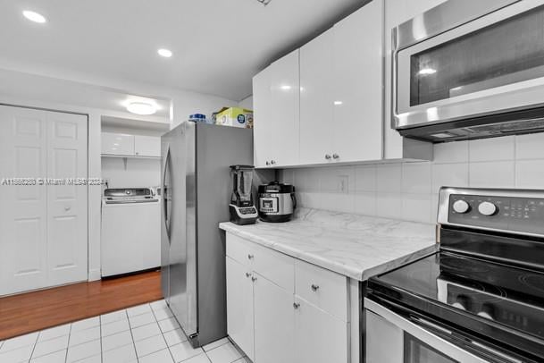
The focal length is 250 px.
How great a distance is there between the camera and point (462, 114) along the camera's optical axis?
0.88 meters

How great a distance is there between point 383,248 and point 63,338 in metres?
2.50

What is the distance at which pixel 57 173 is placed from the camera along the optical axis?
310 cm

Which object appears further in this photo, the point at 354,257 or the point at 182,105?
the point at 182,105

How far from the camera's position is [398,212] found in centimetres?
150

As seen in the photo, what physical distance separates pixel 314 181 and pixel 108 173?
3.48 meters

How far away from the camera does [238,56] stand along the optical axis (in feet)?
6.70

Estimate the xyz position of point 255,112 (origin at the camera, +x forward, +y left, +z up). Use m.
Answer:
(2.10, 0.13, 0.57)

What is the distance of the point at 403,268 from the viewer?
39.8 inches

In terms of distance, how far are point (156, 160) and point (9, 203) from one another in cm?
188

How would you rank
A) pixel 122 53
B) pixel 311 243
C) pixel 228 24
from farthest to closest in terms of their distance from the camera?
pixel 122 53
pixel 228 24
pixel 311 243

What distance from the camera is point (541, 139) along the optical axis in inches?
40.6

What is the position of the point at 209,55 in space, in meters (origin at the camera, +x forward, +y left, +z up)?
(2.03, 0.50, 1.00)

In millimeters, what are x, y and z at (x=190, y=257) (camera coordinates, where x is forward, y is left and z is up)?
(1916, 612, -568)

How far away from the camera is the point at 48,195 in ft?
10.0

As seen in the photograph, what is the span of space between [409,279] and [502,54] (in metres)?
0.80

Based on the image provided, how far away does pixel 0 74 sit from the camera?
7.20 feet

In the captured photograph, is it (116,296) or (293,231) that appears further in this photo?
(116,296)

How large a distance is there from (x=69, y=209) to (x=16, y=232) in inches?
20.4

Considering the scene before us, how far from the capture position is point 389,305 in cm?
84

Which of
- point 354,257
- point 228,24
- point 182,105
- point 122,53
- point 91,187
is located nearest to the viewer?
point 354,257

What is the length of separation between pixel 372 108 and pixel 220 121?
1464 mm

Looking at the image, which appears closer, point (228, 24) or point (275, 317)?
point (275, 317)
